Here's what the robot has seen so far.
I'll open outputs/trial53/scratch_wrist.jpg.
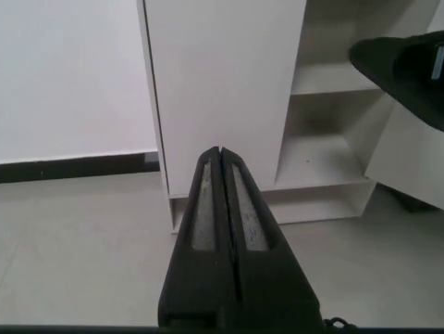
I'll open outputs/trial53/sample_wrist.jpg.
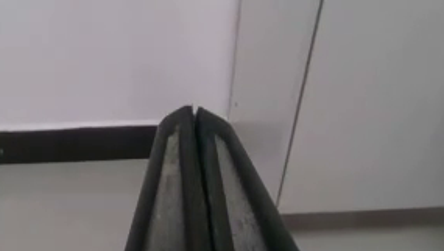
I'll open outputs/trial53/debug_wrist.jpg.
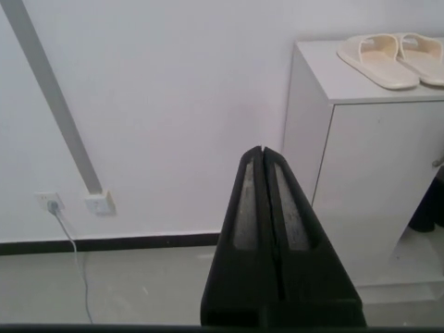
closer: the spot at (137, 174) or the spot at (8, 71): the spot at (8, 71)
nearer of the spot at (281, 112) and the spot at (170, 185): the spot at (281, 112)
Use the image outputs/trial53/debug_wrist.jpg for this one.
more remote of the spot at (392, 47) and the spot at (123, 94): the spot at (123, 94)
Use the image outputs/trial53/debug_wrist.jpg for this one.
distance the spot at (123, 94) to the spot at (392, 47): 19.7 inches
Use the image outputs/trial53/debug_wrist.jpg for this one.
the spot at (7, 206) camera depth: 32.4 inches
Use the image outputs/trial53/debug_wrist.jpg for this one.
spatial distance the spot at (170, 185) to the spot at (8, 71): 16.1 inches
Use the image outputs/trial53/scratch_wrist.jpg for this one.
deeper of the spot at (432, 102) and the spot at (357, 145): the spot at (357, 145)
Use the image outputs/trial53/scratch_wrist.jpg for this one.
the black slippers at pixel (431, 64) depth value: 11.3 inches
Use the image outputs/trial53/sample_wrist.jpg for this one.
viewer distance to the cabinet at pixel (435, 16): 16.9 inches
